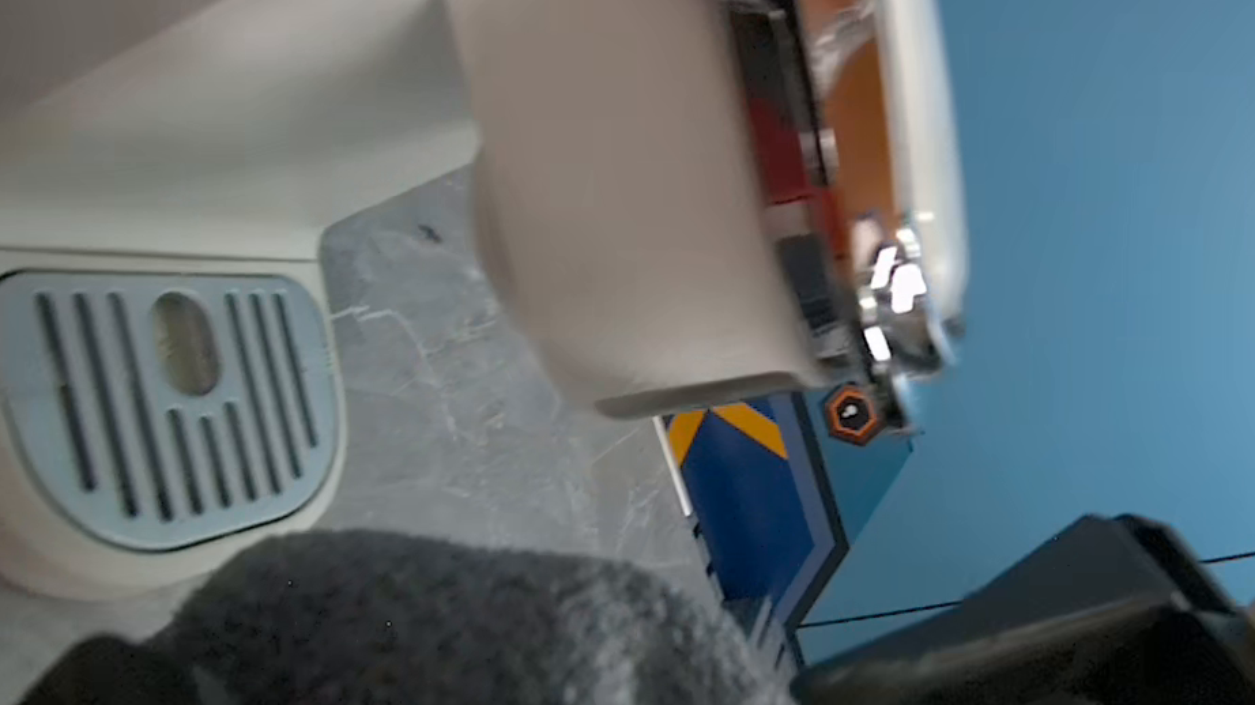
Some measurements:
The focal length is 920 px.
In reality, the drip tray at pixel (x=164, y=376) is 9.3 centimeters wide.
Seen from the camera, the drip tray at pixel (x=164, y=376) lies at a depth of 24.9 centimeters.
